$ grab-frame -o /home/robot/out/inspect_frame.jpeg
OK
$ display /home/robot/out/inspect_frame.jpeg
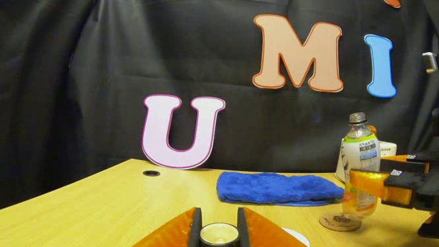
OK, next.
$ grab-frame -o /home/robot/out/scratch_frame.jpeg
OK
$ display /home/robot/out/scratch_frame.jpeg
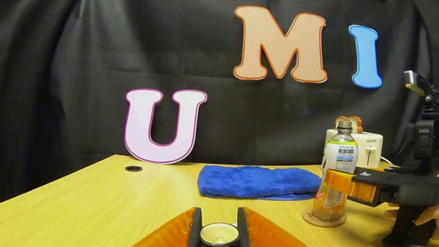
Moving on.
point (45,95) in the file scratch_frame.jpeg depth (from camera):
62.5 cm
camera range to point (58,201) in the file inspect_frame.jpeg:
31.8 cm
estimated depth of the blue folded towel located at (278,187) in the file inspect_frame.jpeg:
50.8 cm
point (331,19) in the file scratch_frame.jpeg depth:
70.3 cm
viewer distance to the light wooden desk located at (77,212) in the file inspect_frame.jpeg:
30.0 cm
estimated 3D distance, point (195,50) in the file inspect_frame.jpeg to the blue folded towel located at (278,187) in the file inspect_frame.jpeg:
65.4 cm
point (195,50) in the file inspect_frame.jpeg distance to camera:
80.6 cm
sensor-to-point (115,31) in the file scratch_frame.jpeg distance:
78.0 cm
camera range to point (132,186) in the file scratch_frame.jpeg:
48.5 cm
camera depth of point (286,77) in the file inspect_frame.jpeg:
73.8 cm
